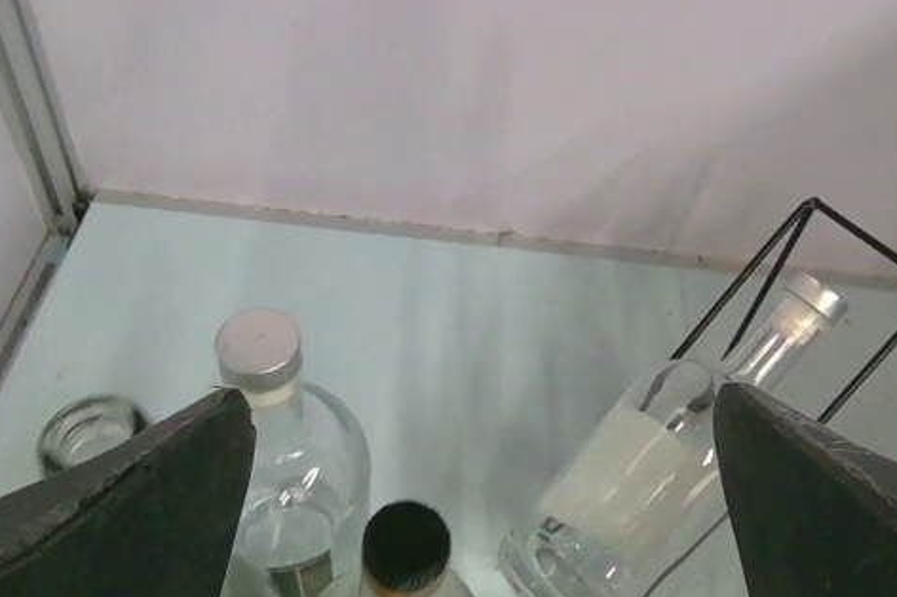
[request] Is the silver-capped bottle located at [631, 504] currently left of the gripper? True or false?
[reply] false
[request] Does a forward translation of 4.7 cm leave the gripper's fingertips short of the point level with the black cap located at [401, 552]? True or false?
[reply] false
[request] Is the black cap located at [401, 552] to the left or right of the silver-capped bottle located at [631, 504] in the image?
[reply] left
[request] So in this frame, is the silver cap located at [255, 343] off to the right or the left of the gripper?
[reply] left
